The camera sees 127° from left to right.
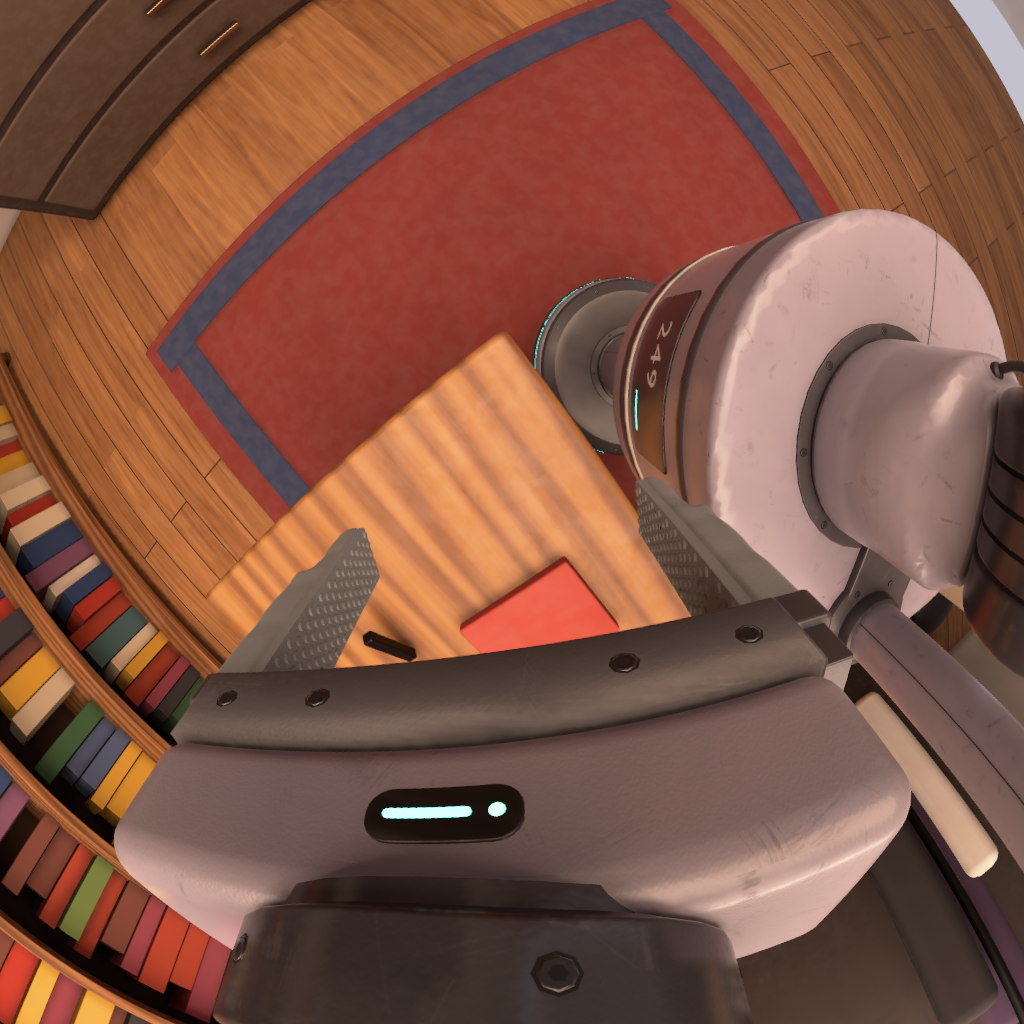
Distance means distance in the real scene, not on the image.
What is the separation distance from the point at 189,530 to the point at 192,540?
0.039 metres

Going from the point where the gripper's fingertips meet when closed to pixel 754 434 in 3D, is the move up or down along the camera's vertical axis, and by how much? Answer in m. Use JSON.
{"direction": "up", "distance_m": 0.053}

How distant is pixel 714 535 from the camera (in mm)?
120

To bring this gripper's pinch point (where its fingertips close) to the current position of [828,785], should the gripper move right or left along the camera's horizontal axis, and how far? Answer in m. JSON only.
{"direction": "right", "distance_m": 0.038}

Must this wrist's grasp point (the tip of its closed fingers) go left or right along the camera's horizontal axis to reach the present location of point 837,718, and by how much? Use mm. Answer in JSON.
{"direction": "right", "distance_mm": 44}

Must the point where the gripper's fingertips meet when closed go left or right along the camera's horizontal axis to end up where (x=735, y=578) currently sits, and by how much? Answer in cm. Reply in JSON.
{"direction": "right", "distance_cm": 5.6}

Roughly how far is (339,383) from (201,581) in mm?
948

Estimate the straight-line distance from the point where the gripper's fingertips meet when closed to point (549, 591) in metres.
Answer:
0.429

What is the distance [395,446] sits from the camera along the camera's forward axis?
0.550 m

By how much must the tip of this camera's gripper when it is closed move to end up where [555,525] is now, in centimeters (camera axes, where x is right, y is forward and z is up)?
(6.0, 40.6, -1.0)

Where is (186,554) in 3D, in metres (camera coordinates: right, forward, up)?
(-1.197, 1.409, -0.156)

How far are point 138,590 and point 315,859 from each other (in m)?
1.967

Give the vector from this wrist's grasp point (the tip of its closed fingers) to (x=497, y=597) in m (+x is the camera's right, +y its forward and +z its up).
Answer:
(-0.016, 0.442, -0.109)

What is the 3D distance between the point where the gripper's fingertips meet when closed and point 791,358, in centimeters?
19.8

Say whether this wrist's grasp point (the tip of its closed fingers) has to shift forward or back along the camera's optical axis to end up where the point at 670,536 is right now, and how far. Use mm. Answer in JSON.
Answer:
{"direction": "back", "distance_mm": 49}

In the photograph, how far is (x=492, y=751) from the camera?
5.4 centimetres

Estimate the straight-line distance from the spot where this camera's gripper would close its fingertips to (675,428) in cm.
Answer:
17.4

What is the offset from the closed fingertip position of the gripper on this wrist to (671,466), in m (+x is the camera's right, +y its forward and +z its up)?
(0.121, 0.140, 0.041)

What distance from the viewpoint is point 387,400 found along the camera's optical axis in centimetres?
123.0

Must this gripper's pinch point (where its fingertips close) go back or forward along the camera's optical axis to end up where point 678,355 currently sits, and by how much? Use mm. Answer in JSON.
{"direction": "forward", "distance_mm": 115}
